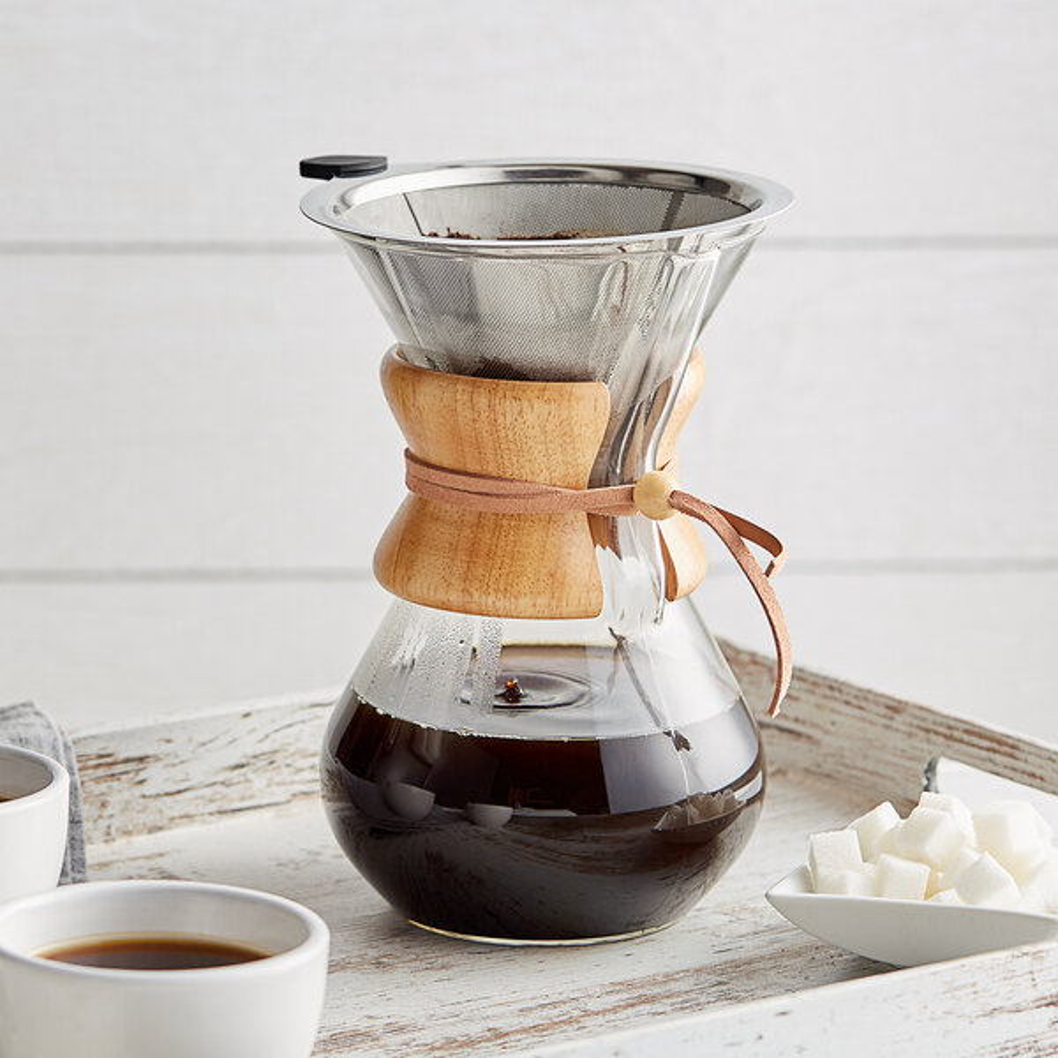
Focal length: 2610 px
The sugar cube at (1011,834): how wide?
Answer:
1.7 centimeters.
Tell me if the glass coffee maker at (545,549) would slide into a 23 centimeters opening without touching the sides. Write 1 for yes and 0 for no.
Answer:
1
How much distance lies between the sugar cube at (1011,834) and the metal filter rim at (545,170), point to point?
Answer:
23.3 centimeters.
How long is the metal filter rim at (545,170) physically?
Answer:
13.8 centimeters.
